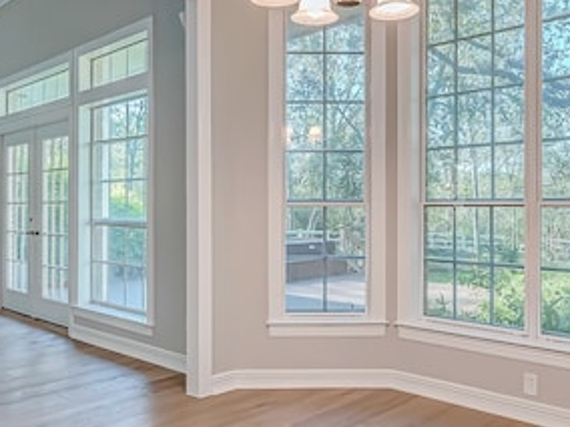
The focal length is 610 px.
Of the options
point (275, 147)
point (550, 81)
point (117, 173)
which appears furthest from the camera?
point (117, 173)

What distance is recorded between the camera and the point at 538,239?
3456mm

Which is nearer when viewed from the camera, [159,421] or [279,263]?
[159,421]

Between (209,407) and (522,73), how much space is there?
265cm

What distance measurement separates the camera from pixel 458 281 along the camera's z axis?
3820 mm

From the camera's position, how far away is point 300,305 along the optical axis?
13.5 ft

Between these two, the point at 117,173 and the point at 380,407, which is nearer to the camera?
the point at 380,407

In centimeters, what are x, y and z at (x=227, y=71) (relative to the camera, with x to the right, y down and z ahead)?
(-38, -93, 391)

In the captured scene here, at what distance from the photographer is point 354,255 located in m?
4.08

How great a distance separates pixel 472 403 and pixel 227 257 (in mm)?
1712

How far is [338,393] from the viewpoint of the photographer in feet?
12.8

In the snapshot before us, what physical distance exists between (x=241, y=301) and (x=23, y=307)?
361 centimetres

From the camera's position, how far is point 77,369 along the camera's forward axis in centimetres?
444

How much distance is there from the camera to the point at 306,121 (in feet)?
13.3

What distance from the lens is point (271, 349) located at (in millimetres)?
4064

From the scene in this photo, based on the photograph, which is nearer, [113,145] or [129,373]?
[129,373]

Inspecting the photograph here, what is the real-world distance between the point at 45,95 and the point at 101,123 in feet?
4.02

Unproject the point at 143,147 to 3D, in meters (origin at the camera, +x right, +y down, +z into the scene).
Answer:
(-1.15, -0.54, 4.83)

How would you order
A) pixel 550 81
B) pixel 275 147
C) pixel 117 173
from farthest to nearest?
pixel 117 173 → pixel 275 147 → pixel 550 81

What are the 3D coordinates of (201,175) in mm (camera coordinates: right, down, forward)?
(-534, -247, 3831)

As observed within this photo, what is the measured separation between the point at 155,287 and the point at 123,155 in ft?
4.01

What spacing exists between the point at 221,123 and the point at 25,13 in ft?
12.4

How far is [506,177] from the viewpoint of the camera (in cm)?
358
